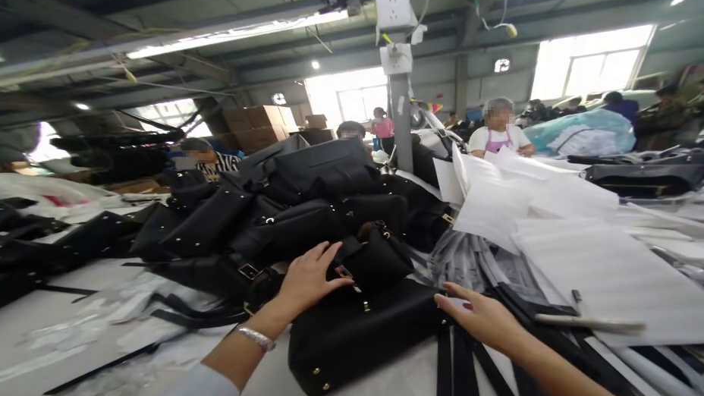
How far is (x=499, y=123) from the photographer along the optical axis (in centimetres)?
164.9

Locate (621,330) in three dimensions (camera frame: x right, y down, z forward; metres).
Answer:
(0.425, 0.276, 0.303)

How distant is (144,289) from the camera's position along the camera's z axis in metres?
0.726

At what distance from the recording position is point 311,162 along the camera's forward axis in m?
0.687

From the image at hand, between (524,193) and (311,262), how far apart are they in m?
0.671

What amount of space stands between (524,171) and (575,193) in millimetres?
179

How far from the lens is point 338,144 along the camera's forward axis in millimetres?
736

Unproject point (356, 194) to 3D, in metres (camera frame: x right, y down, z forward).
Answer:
(0.017, -0.012, 0.669)

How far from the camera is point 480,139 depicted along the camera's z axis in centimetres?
168.1

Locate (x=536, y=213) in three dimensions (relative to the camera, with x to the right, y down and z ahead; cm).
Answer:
(52.5, 5.7, 61.5)

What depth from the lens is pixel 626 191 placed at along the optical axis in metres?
0.787

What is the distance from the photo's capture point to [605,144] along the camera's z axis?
148.4 cm

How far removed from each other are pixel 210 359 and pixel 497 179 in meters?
0.844

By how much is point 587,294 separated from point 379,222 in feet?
1.412

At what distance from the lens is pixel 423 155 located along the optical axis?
88.4cm

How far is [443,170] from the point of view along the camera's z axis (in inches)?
27.77
